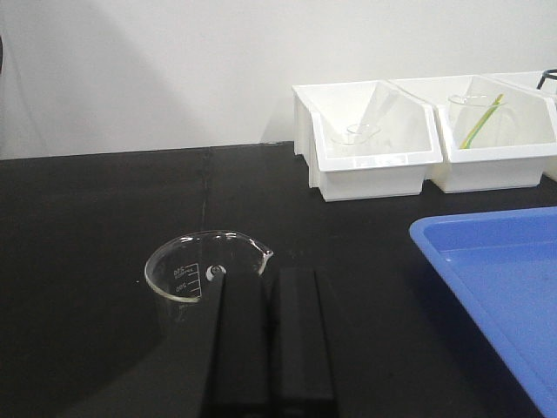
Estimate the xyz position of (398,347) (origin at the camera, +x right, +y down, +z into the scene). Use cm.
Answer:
(10.0, 12.1, 33.3)

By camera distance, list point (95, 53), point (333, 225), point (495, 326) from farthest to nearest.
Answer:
point (95, 53) → point (333, 225) → point (495, 326)

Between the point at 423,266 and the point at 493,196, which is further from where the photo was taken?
the point at 493,196

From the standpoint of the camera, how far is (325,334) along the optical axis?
0.085 metres

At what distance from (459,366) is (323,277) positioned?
0.265 m

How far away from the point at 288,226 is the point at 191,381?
43.6cm

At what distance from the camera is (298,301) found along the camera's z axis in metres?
0.095

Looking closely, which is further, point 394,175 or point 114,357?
point 394,175

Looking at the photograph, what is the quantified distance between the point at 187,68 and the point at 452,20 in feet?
1.509

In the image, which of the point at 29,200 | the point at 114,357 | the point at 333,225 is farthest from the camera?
the point at 29,200

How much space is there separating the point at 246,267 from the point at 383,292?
147mm

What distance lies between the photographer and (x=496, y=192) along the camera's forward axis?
0.560 m

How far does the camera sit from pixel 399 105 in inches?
24.12

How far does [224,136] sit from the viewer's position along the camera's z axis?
2.578ft

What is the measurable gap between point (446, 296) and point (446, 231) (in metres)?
0.078

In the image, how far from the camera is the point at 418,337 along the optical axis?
340mm

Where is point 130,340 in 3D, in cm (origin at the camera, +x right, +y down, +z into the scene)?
(-11.3, 12.2, 35.0)

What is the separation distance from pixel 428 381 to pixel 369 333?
57 mm

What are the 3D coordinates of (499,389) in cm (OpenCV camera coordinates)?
(15.8, 13.6, 29.4)

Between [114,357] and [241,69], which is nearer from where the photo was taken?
[114,357]

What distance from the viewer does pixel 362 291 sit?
0.393 metres

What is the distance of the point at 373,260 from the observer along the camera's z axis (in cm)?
43.6

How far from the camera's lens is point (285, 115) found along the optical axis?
778mm
